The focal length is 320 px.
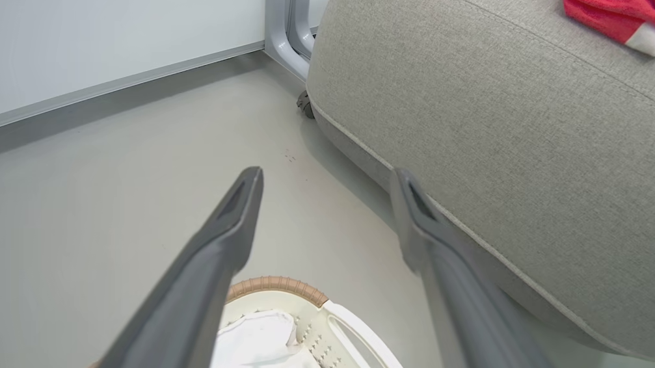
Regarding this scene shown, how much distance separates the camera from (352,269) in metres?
0.461

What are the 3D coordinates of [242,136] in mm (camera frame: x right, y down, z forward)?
(-154, -87, 572)

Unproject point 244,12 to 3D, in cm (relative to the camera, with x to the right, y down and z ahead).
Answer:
(-15.6, -32.9, 57.5)

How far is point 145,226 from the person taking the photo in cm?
43.4

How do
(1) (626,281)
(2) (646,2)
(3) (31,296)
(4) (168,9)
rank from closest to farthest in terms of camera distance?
1. (2) (646,2)
2. (1) (626,281)
3. (3) (31,296)
4. (4) (168,9)

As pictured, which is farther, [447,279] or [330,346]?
[330,346]

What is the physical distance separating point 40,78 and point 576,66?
0.641 m

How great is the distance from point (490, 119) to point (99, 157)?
55.0cm

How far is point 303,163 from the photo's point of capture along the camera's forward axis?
1.842 feet

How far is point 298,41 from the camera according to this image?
694mm

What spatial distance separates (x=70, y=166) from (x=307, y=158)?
0.376 metres

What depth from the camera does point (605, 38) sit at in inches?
10.42

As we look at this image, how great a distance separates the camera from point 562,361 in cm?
43.5

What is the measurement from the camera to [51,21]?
1.233 feet

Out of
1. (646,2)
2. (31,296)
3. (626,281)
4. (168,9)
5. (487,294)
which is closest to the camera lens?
(487,294)

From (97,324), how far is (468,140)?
0.457 meters

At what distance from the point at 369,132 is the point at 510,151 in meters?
0.173

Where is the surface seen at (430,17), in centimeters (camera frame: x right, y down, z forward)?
(10.8, -17.3, 31.8)

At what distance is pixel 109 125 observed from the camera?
52.7 cm

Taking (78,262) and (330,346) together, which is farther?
(78,262)

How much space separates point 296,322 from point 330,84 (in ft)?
0.997

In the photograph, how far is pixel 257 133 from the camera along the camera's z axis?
58.5cm

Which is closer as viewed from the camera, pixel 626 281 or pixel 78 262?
pixel 626 281
